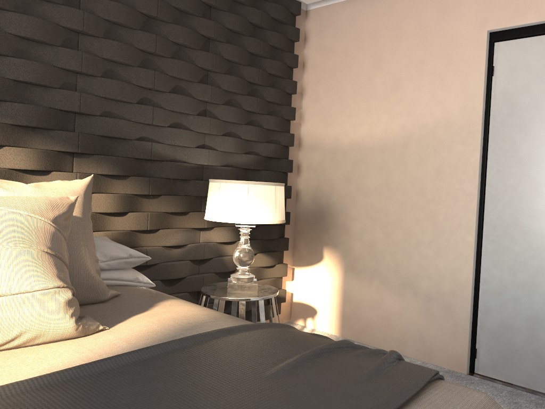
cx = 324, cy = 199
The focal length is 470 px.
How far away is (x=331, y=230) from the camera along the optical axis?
11.6 ft

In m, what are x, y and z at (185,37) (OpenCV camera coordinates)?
(-0.82, -0.96, 2.76)

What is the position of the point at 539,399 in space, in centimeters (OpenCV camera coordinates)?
(118, 109, 256)

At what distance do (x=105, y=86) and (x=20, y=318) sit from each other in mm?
1552

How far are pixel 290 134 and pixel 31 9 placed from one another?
5.93 ft

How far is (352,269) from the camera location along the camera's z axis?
3.42 m

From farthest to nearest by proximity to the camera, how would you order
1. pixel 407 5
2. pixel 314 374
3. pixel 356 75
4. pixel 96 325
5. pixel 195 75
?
pixel 356 75, pixel 407 5, pixel 195 75, pixel 96 325, pixel 314 374

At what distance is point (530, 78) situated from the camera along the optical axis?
2.72 metres

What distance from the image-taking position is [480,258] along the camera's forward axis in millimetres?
2870

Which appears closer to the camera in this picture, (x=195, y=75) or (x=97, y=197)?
(x=97, y=197)

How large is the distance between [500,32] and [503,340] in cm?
184

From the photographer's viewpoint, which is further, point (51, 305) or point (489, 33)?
point (489, 33)

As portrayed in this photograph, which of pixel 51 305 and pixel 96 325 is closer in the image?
pixel 51 305

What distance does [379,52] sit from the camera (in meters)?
3.30

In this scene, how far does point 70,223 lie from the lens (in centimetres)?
155

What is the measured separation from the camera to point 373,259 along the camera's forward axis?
330 cm

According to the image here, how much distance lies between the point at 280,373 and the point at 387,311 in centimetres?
220

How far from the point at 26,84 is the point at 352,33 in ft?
7.07

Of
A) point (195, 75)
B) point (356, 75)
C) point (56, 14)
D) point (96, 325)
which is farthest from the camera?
point (356, 75)

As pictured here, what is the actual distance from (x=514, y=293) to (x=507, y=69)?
133cm

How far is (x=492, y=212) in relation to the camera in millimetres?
2842

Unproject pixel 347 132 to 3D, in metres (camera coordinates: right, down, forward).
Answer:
(0.18, -0.49, 3.46)

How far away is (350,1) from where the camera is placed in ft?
11.4
